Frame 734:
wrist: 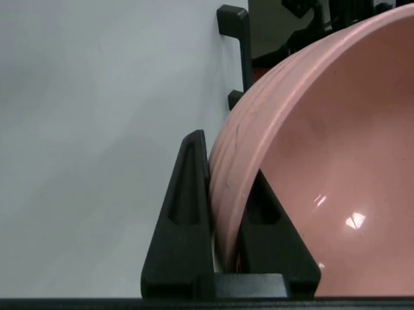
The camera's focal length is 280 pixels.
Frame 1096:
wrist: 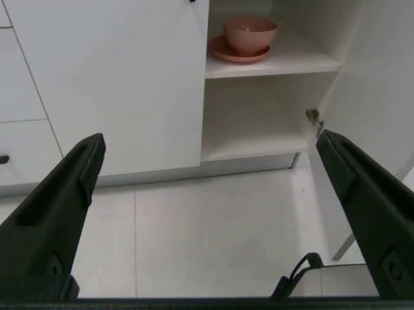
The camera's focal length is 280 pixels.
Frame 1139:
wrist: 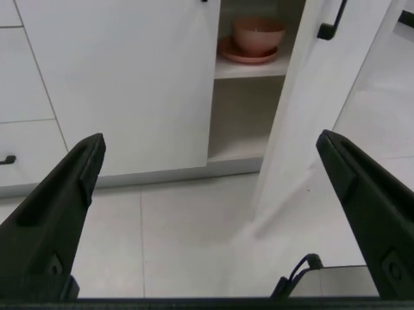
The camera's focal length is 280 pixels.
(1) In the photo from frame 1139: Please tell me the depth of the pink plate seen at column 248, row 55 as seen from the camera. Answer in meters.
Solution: Around 0.745 m
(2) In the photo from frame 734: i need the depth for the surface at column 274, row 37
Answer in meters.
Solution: Around 0.671 m
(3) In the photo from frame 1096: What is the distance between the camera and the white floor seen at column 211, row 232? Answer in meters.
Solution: Around 0.808 m
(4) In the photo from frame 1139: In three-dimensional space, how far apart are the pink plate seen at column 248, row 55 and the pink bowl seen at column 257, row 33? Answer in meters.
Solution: Around 0.060 m
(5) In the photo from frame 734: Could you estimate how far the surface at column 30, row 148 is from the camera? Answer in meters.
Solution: Around 0.137 m
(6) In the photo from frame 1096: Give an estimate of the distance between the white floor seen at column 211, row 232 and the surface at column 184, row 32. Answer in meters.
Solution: Around 0.532 m
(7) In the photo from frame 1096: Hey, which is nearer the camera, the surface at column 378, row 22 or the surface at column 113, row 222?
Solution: The surface at column 378, row 22
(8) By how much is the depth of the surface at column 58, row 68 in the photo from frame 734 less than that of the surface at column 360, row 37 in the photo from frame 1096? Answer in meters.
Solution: 0.552 m
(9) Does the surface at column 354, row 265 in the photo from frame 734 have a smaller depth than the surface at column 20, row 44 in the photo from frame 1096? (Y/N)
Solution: Y
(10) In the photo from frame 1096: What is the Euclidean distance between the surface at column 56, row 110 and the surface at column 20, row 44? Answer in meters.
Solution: Around 0.158 m
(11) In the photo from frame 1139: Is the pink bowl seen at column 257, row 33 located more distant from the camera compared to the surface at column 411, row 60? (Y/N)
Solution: N
